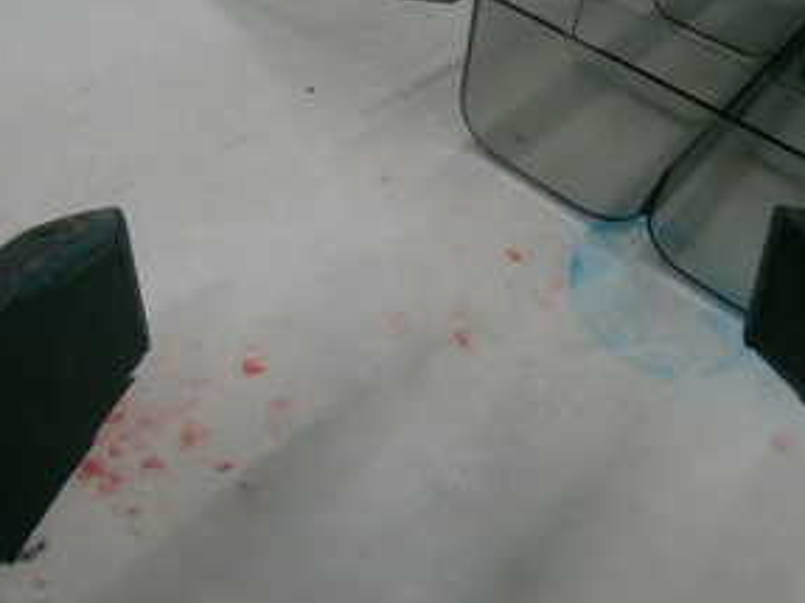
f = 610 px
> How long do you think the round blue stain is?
46 millimetres.
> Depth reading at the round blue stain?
146 millimetres.
